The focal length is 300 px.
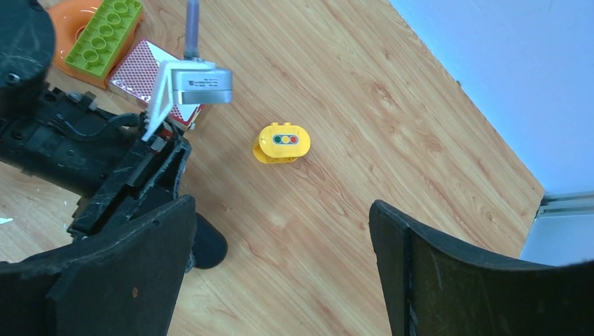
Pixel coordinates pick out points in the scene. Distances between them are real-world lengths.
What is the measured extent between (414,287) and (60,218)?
0.313 m

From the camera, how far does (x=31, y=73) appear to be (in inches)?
4.84

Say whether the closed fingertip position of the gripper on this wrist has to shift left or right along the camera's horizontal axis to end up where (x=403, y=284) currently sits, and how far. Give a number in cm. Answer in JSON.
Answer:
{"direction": "right", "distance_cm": 4.2}

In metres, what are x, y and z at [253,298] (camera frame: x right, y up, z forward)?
(-0.044, -0.144, 0.325)

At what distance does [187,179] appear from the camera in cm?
32.6

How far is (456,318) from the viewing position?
0.220 feet

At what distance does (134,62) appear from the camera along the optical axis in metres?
0.310

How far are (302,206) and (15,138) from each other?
270 mm

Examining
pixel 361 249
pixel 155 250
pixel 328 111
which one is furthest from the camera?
pixel 328 111

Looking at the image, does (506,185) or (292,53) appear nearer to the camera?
(292,53)

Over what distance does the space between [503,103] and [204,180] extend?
0.516m

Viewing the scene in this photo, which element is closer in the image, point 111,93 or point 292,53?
point 111,93

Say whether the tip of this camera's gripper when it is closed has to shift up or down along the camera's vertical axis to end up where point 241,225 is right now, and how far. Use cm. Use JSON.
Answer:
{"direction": "down", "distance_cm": 4.9}

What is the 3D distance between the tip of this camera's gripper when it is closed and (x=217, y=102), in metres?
0.101

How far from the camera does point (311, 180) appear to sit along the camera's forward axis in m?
0.383

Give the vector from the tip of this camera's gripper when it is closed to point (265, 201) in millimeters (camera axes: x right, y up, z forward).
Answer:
(-27, -24, 205)

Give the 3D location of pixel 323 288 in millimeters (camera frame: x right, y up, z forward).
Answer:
(35, -146, 358)

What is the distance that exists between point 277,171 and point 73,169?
216 mm

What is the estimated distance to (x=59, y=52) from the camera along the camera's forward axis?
0.292 meters

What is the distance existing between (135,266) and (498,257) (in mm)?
101

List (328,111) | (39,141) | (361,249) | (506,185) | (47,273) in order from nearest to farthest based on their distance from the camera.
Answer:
(47,273) → (39,141) → (361,249) → (328,111) → (506,185)

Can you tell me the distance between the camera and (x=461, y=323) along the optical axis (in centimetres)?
6.6

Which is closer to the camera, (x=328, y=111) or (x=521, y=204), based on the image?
(x=328, y=111)

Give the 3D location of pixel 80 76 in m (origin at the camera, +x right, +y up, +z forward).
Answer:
(-0.213, 0.090, 0.298)

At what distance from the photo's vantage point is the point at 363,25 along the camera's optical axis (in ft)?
1.562

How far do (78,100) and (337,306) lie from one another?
1.086ft

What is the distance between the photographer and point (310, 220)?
37.0 cm
